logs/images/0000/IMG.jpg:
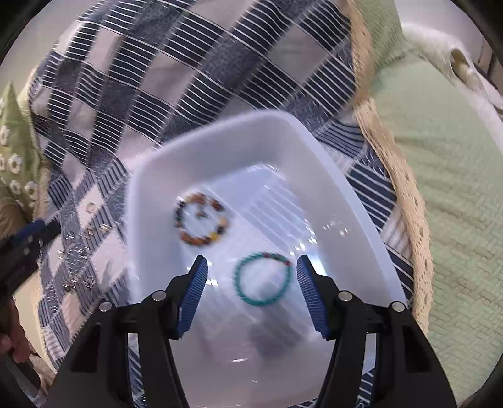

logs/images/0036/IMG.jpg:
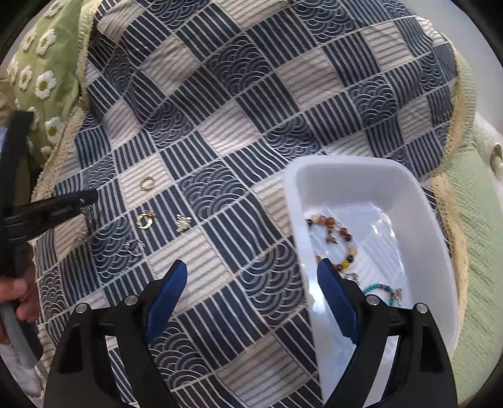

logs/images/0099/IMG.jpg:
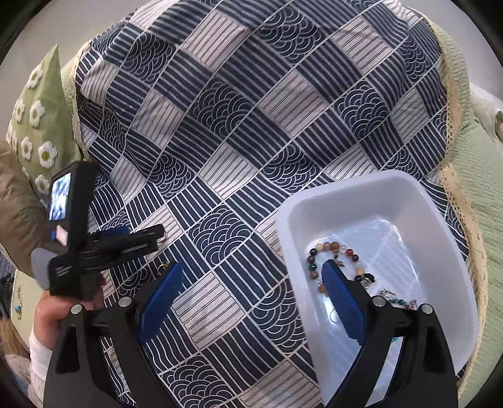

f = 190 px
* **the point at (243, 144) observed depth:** 285 millimeters
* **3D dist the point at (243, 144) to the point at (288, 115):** 81 millimeters
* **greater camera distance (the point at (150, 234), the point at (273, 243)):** The point at (273, 243)
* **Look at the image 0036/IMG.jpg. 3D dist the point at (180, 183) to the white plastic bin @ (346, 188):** 220 millimeters
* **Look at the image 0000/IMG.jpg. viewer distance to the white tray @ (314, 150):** 179 millimeters
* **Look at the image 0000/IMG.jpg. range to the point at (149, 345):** 47 millimeters
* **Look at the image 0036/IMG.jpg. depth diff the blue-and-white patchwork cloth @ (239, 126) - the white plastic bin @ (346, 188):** 56 millimeters
